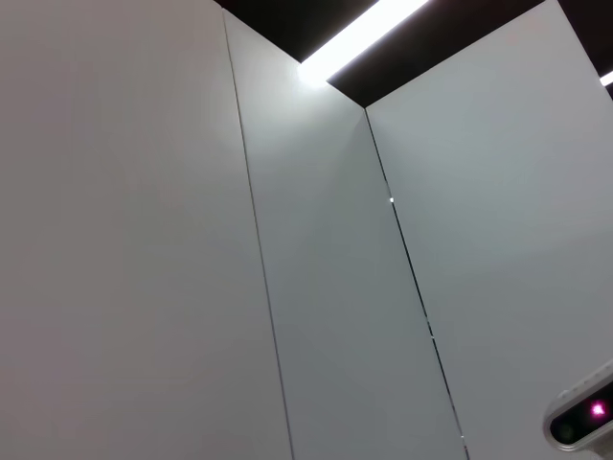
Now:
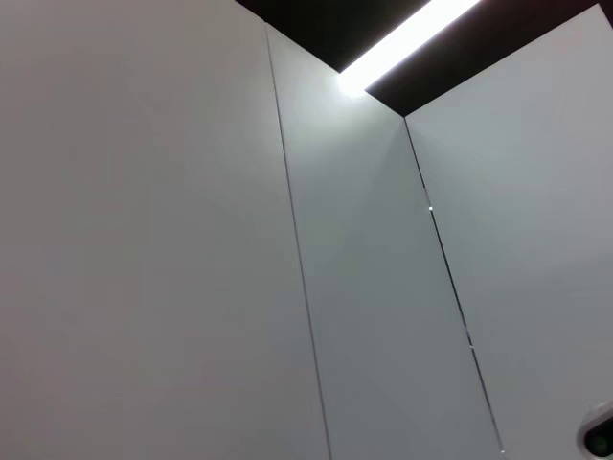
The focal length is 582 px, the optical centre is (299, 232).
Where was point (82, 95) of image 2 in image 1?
[28, 84]
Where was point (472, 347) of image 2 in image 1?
[433, 337]
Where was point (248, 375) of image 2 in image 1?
[209, 374]
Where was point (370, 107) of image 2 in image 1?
[331, 98]
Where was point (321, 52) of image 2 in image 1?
[281, 42]
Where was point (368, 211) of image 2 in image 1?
[329, 204]
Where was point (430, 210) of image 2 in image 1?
[391, 202]
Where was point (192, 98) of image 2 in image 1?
[146, 88]
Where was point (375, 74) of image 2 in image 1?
[335, 65]
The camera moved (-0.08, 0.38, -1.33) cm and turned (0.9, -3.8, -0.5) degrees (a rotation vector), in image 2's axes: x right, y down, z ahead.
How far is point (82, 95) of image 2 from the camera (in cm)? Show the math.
Match in image 1: (28, 84)
Lens distortion: small
Corrected for the turn = (28, 84) rotated by (-0.9, 3.8, 0.5) degrees = (76, 96)
Disparity in x = 76 - 82 = -6 px, too small to triangulate
Estimated depth ≈ 58.7 cm
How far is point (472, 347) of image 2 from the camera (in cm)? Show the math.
Match in image 1: (433, 337)
Lens distortion: small
Corrected for the turn = (433, 337) rotated by (-0.9, 3.8, 0.5) degrees = (474, 350)
Disparity in y = 350 - 347 = 3 px, too small to triangulate
Estimated depth ≈ 105.7 cm
